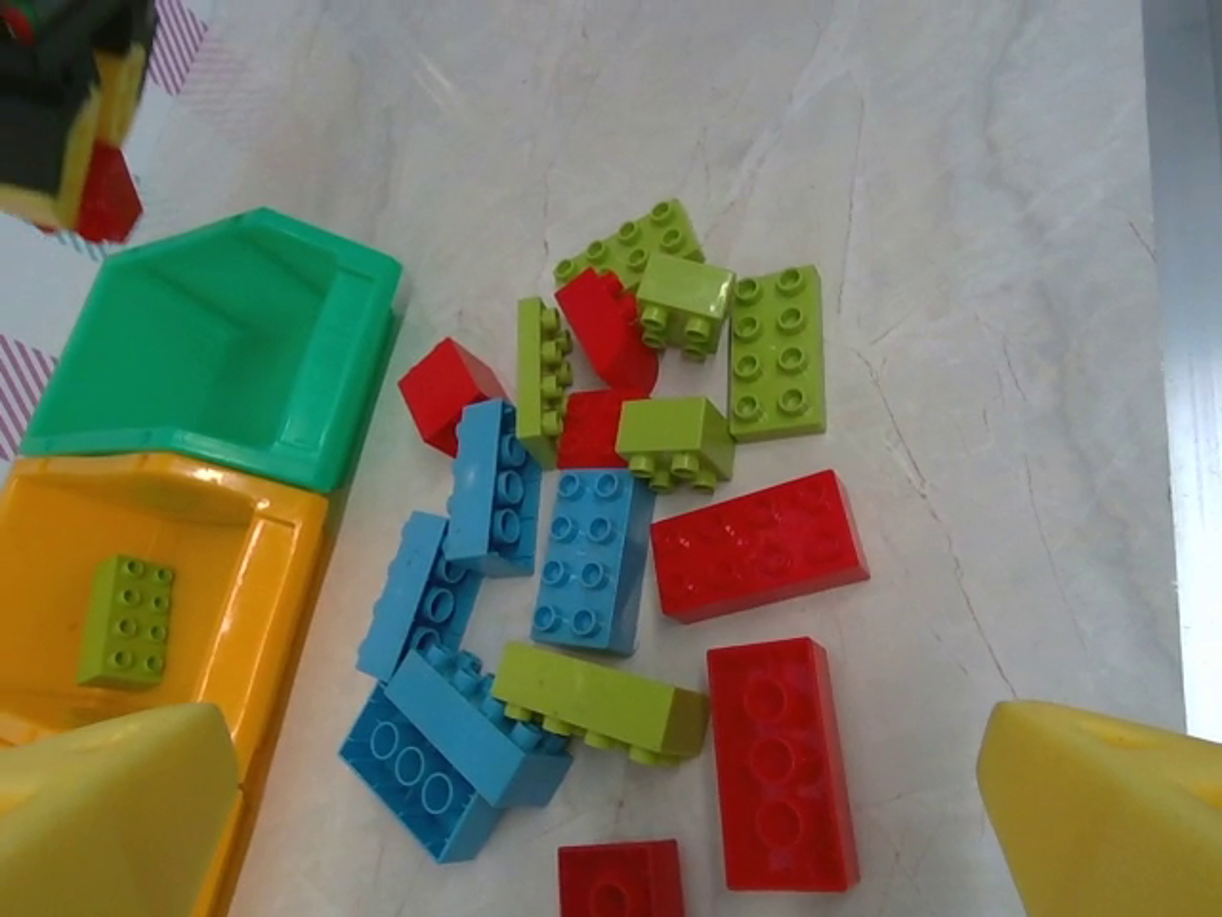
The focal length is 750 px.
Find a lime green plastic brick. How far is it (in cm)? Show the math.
Position in the image: (617, 707)
Edge pixels: (498, 676), (702, 737)
Size in pixels = √((702 − 498)² + (737 − 676)²) = 213 px
Real size ≈ 6.9 cm
Depth = focal length × real size ÷ size in pixels = 750 × 6.9 ÷ 213 = 24.3 cm
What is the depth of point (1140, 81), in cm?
24.7
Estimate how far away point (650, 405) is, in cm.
25.7
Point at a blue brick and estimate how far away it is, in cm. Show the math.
Position in the image: (587, 606)
Edge pixels: (581, 649), (607, 471)
Size in pixels = √((607 − 581)² + (649 − 471)²) = 180 px
Real size ≈ 6.3 cm
Depth = focal length × real size ÷ size in pixels = 750 × 6.3 ÷ 180 = 26.2 cm
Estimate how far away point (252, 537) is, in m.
0.32
